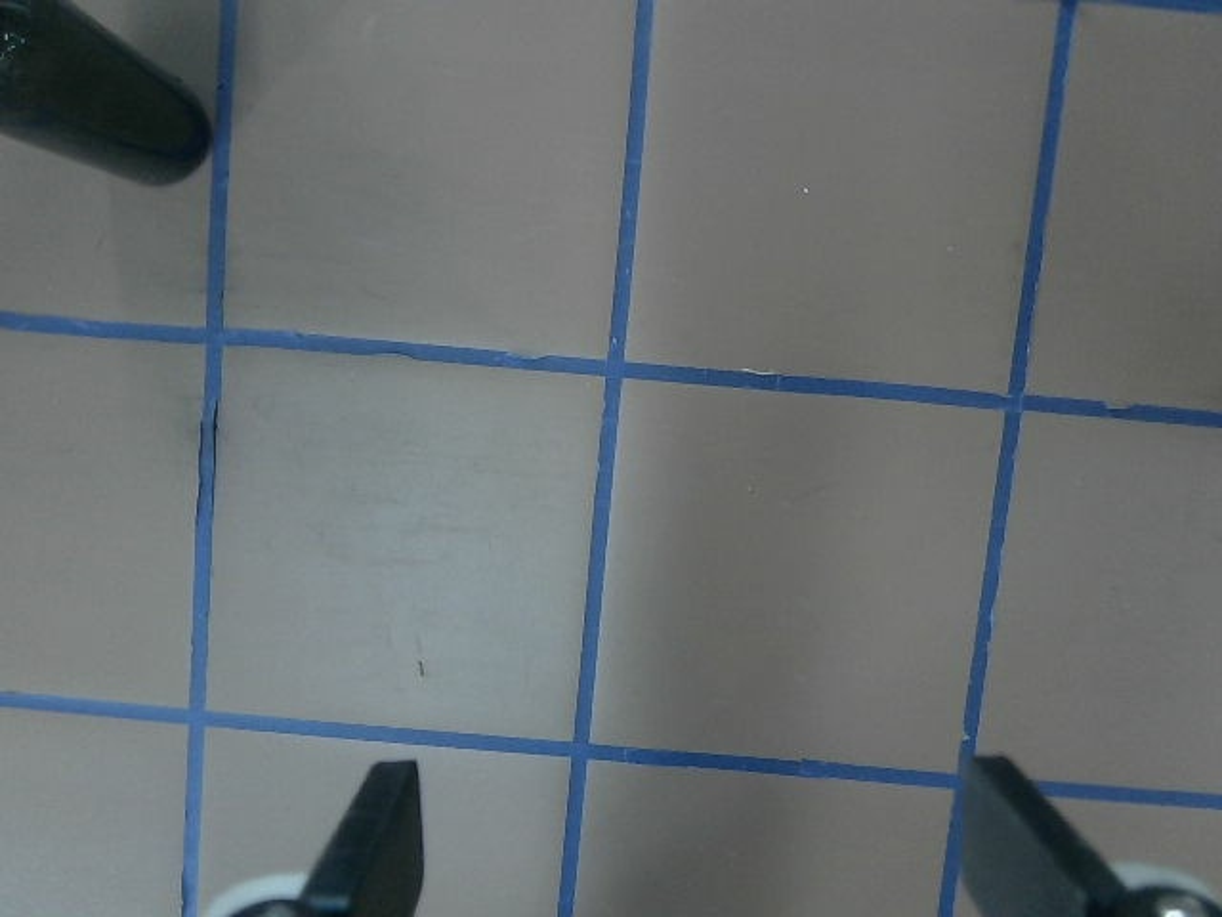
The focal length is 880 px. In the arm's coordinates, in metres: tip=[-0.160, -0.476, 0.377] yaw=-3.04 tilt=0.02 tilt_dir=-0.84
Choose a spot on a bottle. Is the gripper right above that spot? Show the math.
Bottle: pixel (98, 106)
Where the gripper would land: (644, 501)
Error right in the picture ~ -0.257 m
Error up in the picture ~ 0.203 m
Picture right, in the arm's axes = (cos(yaw), sin(yaw)) = (cos(-3.04), sin(-3.04)) = (-0.995, -0.101)
Picture up, in the arm's axes = (-sin(yaw), cos(yaw)) = (0.101, -0.995)
Move = error right * picture right + error up * picture up = -0.257 * (-0.995, -0.101) + 0.203 * (0.101, -0.995) = (0.276, -0.176) m
Target = tip + move = (-0.160, -0.476) + (0.276, -0.176) = (0.116, -0.652) m
Distance to move = sqrt(0.276**2 + (-0.176)**2) = 0.327 m
Lined up (within 0.02 m)? 0.327 >= 0.02, so no
